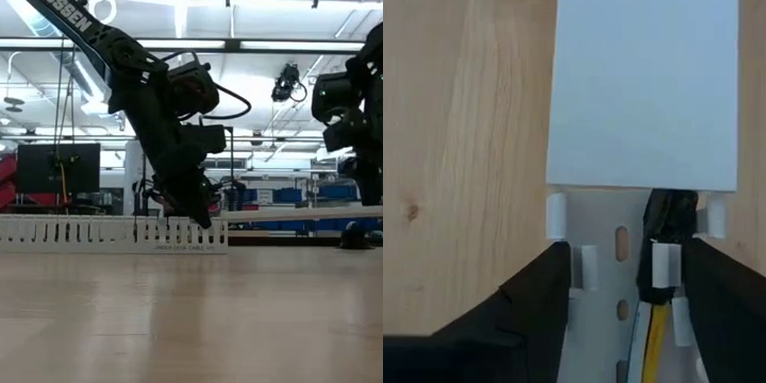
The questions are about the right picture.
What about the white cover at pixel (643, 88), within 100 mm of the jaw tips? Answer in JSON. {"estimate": true}
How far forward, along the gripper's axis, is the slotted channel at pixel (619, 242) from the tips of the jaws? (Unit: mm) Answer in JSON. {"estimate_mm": 5}
